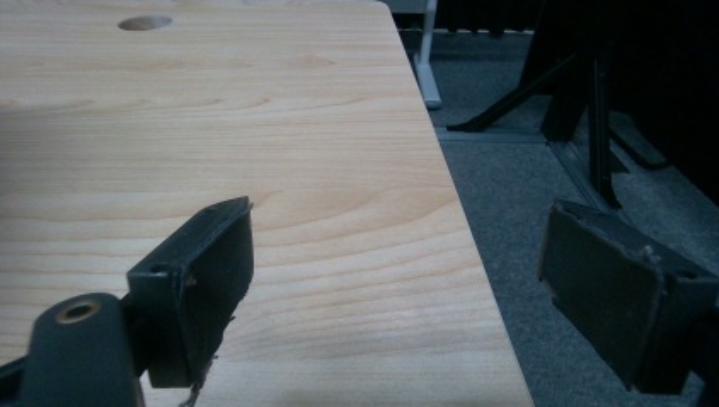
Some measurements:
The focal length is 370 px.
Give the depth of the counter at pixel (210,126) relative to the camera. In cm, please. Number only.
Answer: 22.6
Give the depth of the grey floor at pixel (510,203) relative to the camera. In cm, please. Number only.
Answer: 112.2
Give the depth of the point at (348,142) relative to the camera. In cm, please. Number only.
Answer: 21.6
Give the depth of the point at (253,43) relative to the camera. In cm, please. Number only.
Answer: 32.6
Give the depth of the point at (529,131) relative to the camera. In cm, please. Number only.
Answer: 139.9
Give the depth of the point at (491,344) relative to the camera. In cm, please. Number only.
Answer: 12.9
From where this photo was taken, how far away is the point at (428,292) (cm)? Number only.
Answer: 14.4
